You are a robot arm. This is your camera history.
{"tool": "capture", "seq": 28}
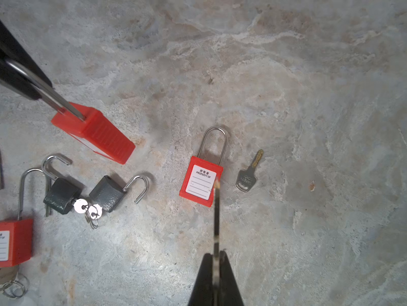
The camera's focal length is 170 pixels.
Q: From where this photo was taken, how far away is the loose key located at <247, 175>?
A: The loose key located at <247, 175> appears at a camera distance of 20.9cm.
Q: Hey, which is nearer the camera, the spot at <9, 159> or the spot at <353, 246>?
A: Looking at the spot at <9, 159> and the spot at <353, 246>, what sits nearer the lens is the spot at <353, 246>.
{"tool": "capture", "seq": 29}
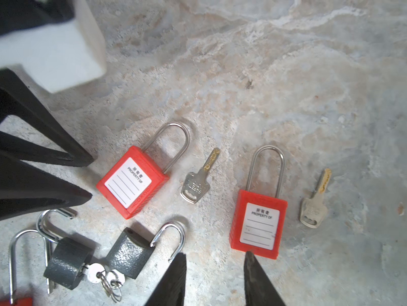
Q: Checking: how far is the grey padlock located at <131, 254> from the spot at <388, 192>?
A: The grey padlock located at <131, 254> and the spot at <388, 192> are 23.9cm apart.
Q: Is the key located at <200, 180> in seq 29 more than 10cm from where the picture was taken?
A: yes
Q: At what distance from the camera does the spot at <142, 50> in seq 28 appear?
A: From the lens, the spot at <142, 50> in seq 28 is about 23.7cm away.
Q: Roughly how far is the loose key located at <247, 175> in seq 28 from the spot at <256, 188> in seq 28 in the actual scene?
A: Measured in 3D, the distance from the loose key located at <247, 175> in seq 28 to the spot at <256, 188> in seq 28 is 1.8cm.
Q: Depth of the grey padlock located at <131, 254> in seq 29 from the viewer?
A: The image puts the grey padlock located at <131, 254> in seq 29 at a depth of 14.7cm.
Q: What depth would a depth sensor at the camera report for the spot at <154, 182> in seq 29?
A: The camera is separated from the spot at <154, 182> in seq 29 by 14.4cm.
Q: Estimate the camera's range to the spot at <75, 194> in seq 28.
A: The estimated depth of the spot at <75, 194> in seq 28 from the camera is 21.2cm.
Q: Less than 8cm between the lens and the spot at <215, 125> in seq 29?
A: no
